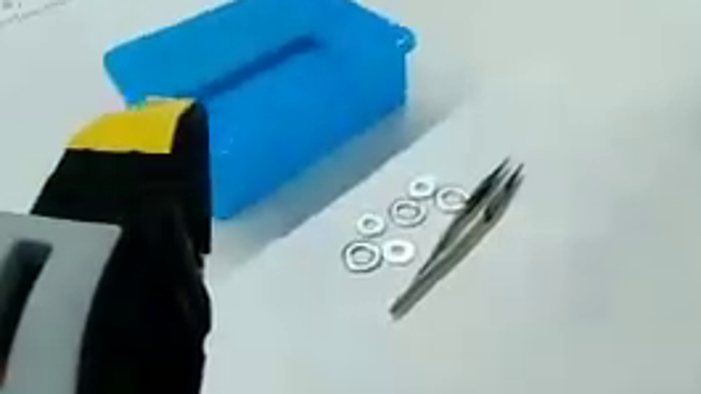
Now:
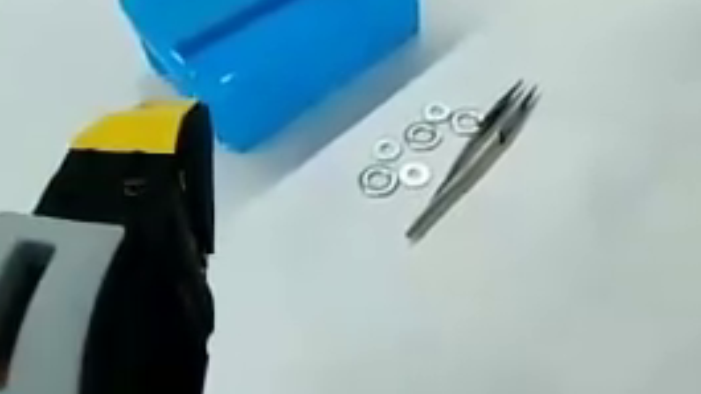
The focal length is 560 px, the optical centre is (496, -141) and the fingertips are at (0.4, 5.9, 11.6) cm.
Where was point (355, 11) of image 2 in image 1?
[341, 79]
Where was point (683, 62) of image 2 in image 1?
[671, 152]
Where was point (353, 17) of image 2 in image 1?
[339, 84]
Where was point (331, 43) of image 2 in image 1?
[317, 109]
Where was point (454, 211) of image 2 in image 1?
[439, 288]
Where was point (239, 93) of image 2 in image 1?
[225, 155]
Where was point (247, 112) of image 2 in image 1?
[231, 176]
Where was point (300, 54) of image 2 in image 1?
[285, 124]
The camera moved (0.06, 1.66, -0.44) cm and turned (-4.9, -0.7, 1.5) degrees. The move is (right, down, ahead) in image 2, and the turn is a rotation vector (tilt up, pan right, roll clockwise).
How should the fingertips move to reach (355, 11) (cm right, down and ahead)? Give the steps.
Same point in image 1: (341, 79)
Lens distortion: too large to triangulate
Estimated depth ≈ 30.0 cm
Right of the camera ≈ -7.9 cm
Down from the camera ≈ 8.6 cm
From the fingertips = (right, down, depth) − fingertips = (-7.9, 8.6, 30.0) − (0.4, 5.9, 11.6) = (-8.3, 2.7, 18.4) cm
Between the fingers? no
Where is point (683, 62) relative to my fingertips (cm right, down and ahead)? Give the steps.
Same point in image 1: (671, 152)
Lens distortion: too large to triangulate
Estimated depth ≈ 32.5 cm
Right of the camera ≈ 11.9 cm
Down from the camera ≈ 12.9 cm
From the fingertips = (right, down, depth) − fingertips = (11.9, 12.9, 32.5) − (0.4, 5.9, 11.6) = (11.5, 7.0, 20.9) cm
Between the fingers? no
